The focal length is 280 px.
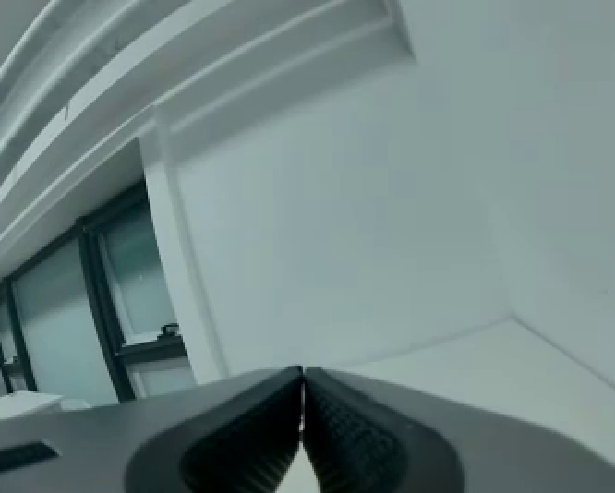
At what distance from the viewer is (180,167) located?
3.198 ft

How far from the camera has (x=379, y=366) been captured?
72.4 cm

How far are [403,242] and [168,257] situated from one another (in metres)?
0.78

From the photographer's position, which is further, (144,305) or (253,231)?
(144,305)

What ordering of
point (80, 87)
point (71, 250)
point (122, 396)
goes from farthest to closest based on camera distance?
point (71, 250) > point (122, 396) > point (80, 87)

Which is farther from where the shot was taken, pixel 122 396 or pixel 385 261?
pixel 122 396

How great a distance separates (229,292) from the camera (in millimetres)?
906

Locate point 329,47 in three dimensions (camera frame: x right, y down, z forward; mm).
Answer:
(77, -683, 821)

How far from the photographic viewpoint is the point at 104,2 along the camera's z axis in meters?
1.01

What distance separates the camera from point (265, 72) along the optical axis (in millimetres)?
885

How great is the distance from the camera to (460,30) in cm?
42.2

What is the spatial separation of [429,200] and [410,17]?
531 mm

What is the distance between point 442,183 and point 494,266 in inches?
10.78

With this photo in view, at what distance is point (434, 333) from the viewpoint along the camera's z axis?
28.78 inches

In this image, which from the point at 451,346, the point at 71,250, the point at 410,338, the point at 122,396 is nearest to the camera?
the point at 451,346

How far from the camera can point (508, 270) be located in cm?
63.2

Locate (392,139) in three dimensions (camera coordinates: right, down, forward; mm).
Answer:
(252, -315, 768)

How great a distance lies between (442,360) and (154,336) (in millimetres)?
1382

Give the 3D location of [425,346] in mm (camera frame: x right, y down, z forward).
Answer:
(331, 284, 734)

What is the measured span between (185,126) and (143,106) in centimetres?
31.7

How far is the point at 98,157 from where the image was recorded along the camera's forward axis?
1.06m

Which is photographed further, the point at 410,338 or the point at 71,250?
the point at 71,250

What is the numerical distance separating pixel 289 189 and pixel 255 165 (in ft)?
0.49
